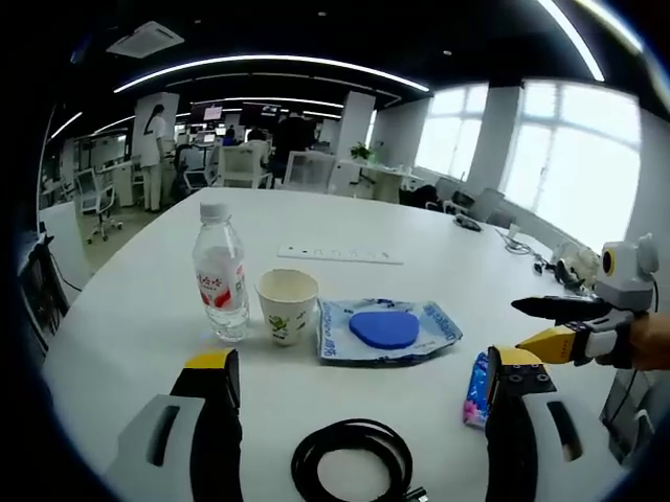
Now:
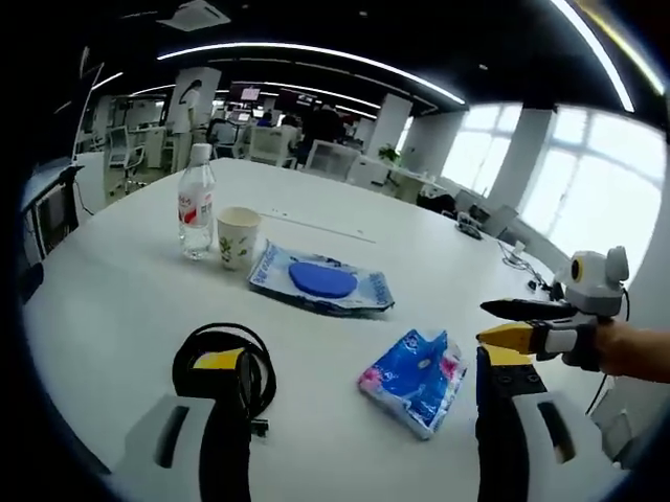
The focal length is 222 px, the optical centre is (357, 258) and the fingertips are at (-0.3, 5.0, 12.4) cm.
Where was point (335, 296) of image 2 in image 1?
[407, 344]
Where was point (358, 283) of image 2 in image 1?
[419, 321]
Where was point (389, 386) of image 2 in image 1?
[486, 412]
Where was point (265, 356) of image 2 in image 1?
[396, 442]
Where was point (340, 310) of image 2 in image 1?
[420, 357]
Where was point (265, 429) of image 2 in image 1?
[422, 494]
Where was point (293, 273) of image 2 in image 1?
[357, 329]
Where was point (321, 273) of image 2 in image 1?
[382, 320]
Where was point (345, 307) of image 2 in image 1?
[425, 354]
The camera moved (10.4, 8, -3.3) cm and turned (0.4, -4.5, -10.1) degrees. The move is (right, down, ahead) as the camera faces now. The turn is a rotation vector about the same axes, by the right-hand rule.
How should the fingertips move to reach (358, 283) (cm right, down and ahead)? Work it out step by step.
Match in image 1: (419, 321)
Lens distortion: small
With the camera's turn undone = (419, 321) rotated by (-0.4, 4.5, 10.1) degrees = (426, 336)
Parallax in x = 426 - 358 = 68 px
Pixels from centre = 426 - 357 = 69 px
Depth = (focal length * move right - pixels from centre * move ahead) / parallax = (222 * 10.4 - 69 * (-3.3)) / 68 = (2308.8 - (-227.7)) / 68 = 2536.5 / 68 = 37.3 cm
Right of the camera = (x - centre x) * depth / focal length = (358 - 357) * 37.3 / 222 = 0.2 cm
Down from the camera = (y - centre y) * depth / focal length = (283 - 258) * 37.3 / 222 = 4.2 cm
Offset = (right, down, depth) - fingertips = (0.2, 4.2, 37.3) - (-0.3, 5.0, 12.4) = (0.5, -0.8, 24.9) cm
Would closing now pinch that exact spot? no
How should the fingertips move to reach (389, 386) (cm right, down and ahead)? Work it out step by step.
Match in image 1: (486, 412)
Lens distortion: too large to triangulate
Depth ≈ 21.5 cm
Right of the camera ≈ 3.6 cm
Down from the camera ≈ 14.2 cm
Offset = (right, down, depth) - fingertips = (3.6, 14.2, 21.5) - (-0.3, 5.0, 12.4) = (3.9, 9.2, 9.1) cm
Would closing now pinch that exact spot? no
